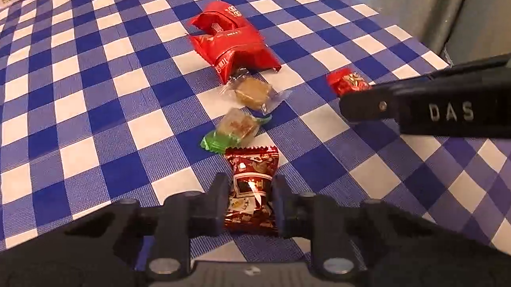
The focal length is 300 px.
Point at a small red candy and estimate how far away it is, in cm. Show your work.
Location: (218, 16)
Opposite edges: (190, 23), (239, 12)
Span in the image = sqrt((239 - 190)^2 + (23 - 12)^2) = 50 px
True span: about 4.6 cm
Distance from the camera = focal length * true span / span in the image = 300 * 4.6 / 50 = 27.6 cm
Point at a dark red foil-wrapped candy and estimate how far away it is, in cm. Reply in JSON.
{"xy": [249, 213], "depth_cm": 14.0}
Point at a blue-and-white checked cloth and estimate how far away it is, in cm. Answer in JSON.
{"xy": [80, 97], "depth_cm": 21.4}
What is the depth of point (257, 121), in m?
0.193
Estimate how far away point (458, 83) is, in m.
0.086
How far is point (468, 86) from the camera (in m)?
0.080
